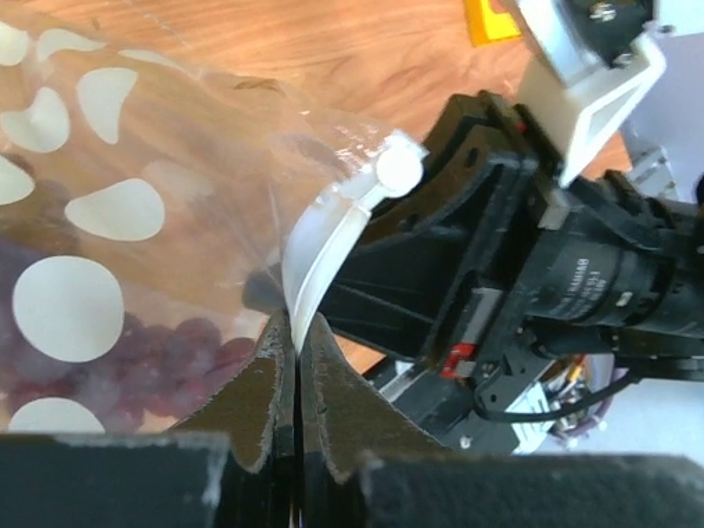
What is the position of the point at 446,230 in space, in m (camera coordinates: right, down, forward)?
(0.034, -0.012, 0.220)

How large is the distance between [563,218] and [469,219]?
0.107 ft

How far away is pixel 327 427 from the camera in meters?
0.081

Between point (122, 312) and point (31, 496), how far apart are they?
19.6cm

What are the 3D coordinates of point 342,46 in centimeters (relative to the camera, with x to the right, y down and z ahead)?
(-0.7, -14.6, 40.1)

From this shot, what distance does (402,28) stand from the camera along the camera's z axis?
441 mm

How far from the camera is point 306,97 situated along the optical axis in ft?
1.234

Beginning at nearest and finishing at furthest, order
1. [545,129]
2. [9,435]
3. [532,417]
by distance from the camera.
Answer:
[9,435], [545,129], [532,417]

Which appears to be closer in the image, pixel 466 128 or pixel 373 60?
pixel 466 128

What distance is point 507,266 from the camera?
22.4 centimetres

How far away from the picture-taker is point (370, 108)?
40.9cm

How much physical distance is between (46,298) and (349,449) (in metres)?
0.174

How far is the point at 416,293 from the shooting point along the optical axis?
0.241 meters

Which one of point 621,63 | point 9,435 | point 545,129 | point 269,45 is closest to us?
point 9,435

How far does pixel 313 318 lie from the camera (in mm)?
134

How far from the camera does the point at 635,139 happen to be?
0.684 meters

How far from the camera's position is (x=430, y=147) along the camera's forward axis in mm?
237

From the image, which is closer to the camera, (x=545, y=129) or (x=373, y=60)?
(x=545, y=129)

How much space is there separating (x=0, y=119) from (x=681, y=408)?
643 millimetres

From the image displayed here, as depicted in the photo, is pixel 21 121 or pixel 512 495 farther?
pixel 21 121

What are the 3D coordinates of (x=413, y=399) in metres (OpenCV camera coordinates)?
(0.040, 0.090, 0.402)

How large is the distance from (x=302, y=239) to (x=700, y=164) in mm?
663
